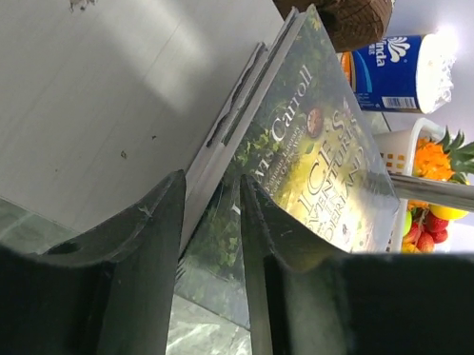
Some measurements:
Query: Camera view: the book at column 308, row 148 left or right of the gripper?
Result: right
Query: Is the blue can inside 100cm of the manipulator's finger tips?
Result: yes
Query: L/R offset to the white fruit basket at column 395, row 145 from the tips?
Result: 21.7cm right
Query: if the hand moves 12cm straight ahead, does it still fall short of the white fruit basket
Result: yes
